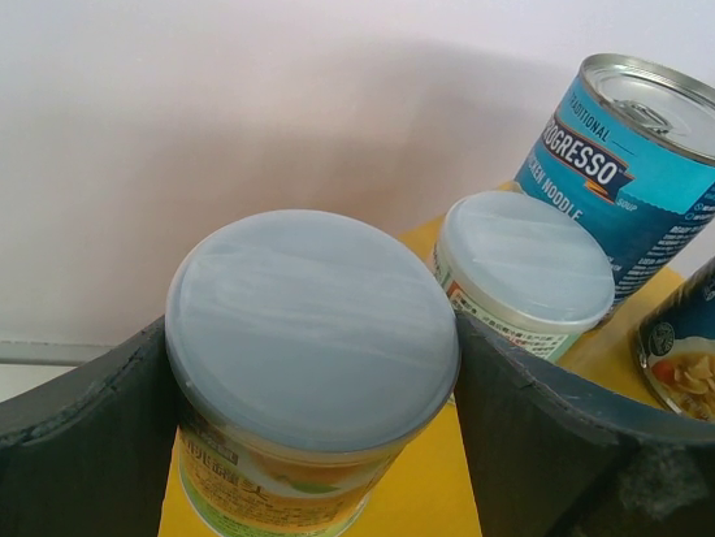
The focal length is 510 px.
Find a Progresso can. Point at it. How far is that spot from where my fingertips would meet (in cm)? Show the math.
Where the fingertips would meet: at (318, 326), depth: about 14.9 cm
Progresso can: at (636, 152), depth: about 19.4 cm
Forward = object depth - fingertip depth = 19.4 - 14.9 = 4.5 cm
Right of the fingertips: about 12.2 cm
Down from the fingertips: about -6.2 cm
Total distance = sqrt(forward^2 + right^2 + down^2) = sqrt(4.5^2 + 12.2^2 + (-6.2)^2) = 14.4 cm
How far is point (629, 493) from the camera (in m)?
0.06
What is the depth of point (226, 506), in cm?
14.6
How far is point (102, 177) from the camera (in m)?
0.41
